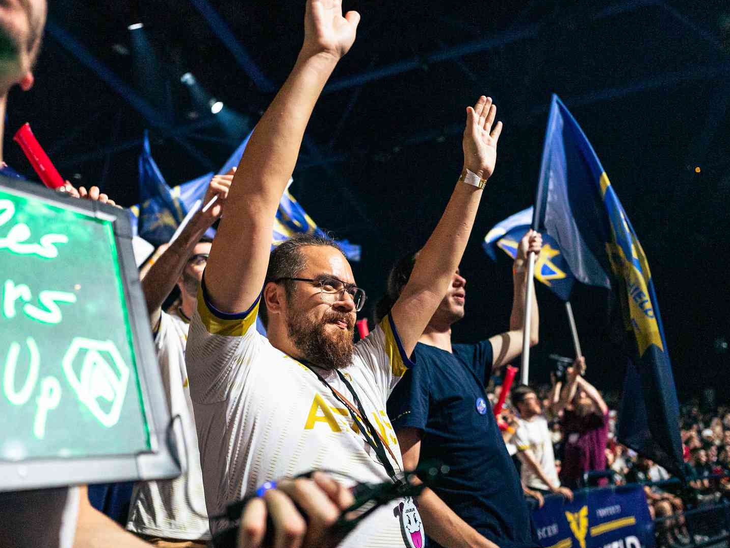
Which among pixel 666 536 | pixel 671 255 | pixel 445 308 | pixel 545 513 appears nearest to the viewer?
pixel 445 308

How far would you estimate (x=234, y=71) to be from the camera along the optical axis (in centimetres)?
783

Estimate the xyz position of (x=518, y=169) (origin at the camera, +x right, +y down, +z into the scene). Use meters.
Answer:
(2.37, -1.61, 10.39)

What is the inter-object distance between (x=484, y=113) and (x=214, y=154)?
7785 millimetres

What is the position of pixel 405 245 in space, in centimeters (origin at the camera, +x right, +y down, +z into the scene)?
(73, -51, 1204)

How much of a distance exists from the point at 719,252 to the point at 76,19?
13038 millimetres

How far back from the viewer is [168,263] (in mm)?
2005

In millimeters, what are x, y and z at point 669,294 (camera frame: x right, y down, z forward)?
(6806, 475, 15040)

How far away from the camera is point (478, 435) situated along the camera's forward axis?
232cm

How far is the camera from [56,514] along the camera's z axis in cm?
80

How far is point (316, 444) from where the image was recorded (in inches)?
56.7

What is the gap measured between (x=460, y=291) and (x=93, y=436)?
7.57 feet

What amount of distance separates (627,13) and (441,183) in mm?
4117

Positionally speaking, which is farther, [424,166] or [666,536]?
[424,166]

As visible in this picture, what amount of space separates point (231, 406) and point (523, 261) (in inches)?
98.1

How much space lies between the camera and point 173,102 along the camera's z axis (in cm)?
816

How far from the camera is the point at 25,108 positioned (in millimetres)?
6959

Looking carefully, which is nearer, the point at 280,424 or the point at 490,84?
the point at 280,424

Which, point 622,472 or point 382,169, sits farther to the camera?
point 382,169

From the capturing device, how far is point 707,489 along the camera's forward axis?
27.2 ft

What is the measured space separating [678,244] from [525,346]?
11734 mm

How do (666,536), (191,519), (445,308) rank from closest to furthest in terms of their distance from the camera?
1. (191,519)
2. (445,308)
3. (666,536)

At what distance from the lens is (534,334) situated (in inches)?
166
